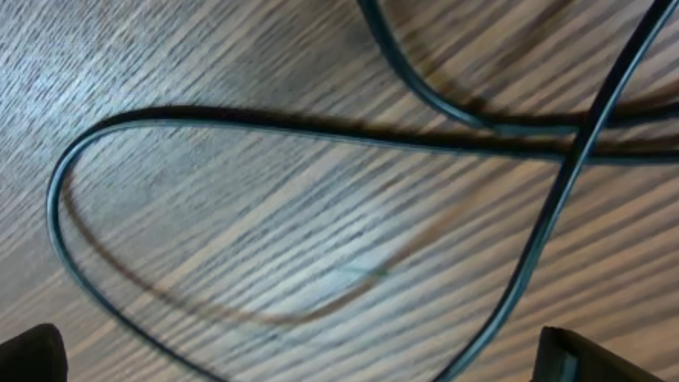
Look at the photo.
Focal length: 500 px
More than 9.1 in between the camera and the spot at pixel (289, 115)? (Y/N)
N
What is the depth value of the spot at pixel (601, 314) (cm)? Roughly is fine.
15 cm
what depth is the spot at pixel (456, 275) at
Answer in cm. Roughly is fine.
15 cm
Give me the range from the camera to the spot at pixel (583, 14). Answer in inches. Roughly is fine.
4 in
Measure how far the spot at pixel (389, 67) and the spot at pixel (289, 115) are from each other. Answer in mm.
27 mm
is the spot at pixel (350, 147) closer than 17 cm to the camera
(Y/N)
Y
